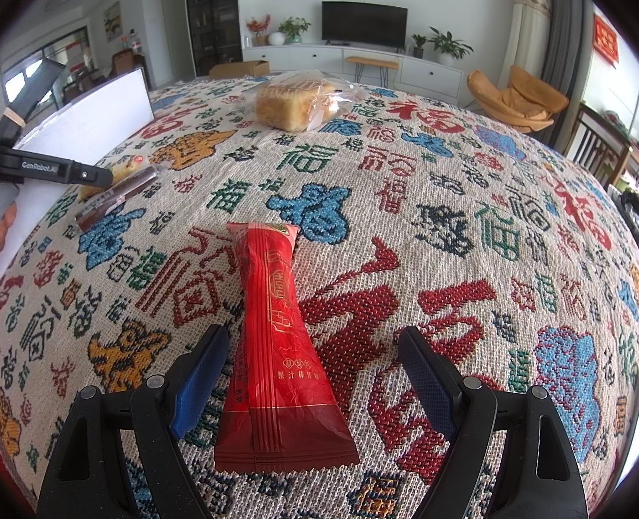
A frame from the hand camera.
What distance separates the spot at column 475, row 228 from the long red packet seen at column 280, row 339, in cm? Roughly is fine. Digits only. 16
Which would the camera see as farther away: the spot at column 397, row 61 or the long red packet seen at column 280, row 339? spot at column 397, row 61
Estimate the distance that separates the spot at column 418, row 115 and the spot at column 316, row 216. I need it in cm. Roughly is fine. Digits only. 26
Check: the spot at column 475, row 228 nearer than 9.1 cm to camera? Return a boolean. false
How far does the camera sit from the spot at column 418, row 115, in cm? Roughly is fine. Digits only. 30
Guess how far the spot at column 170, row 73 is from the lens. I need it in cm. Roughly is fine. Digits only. 285
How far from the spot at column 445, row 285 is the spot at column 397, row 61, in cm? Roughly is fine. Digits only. 264
